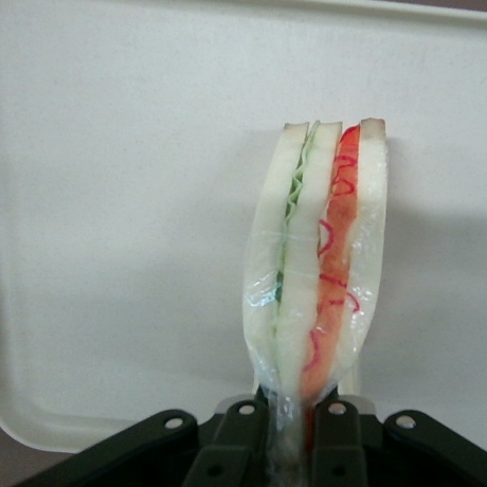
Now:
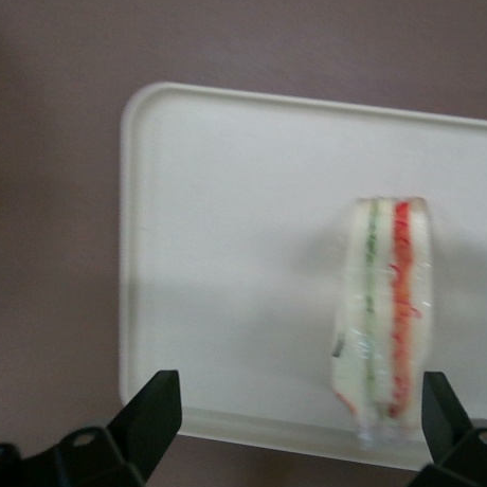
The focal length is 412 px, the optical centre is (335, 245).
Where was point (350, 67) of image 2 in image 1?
out of view
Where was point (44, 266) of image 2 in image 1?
out of view
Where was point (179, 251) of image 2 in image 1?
[48, 213]
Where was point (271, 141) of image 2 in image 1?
[158, 52]
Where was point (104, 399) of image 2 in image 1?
out of view
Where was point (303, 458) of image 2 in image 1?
hidden
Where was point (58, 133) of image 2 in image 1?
out of view
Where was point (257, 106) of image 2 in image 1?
[133, 1]
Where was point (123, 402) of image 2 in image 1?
out of view
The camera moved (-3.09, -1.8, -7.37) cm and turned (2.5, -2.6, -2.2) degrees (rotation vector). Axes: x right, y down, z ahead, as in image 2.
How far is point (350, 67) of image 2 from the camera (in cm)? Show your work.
Same point in image 1: out of view, so can't triangulate
Depth ~ 27.3 cm
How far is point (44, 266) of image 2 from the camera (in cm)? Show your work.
Same point in image 1: out of view, so can't triangulate
Depth ~ 32.0 cm
